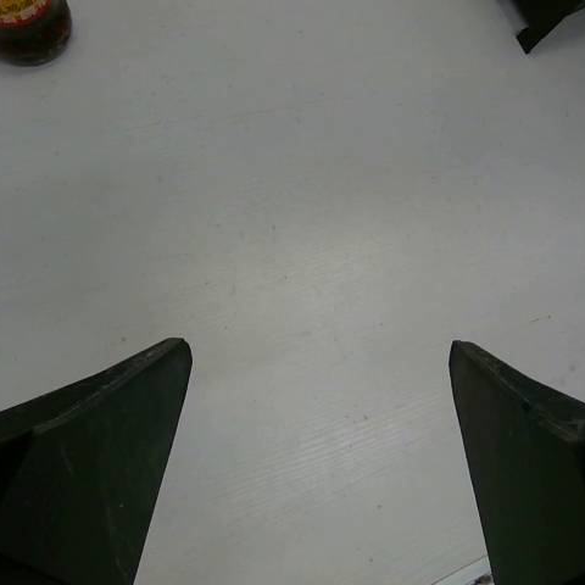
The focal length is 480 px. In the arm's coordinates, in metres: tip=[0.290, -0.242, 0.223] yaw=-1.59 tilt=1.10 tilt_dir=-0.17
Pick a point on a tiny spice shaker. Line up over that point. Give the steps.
Tiny spice shaker: at (22, 31)
Where the gripper would land: (248, 372)
Offset right in the image ≈ -0.156 m
Offset up in the image ≈ 0.210 m
Image right, in the arm's axes = (cos(yaw), sin(yaw)) = (cos(-1.59), sin(-1.59)) = (-0.019, -1.000)
Image up, in the arm's axes = (-sin(yaw), cos(yaw)) = (1.000, -0.019)
Move = offset right × image right + offset up × image up = -0.156 × (-0.019, -1.000) + 0.210 × (1.000, -0.019) = (0.213, 0.152) m
Target = tip + move = (0.290, -0.242) + (0.213, 0.152) = (0.503, -0.090) m
Length of the move = √(0.213² + 0.152²) = 0.262 m
Lined up to begin with (within 0.02 m)? 0.262 ≥ 0.02, so no
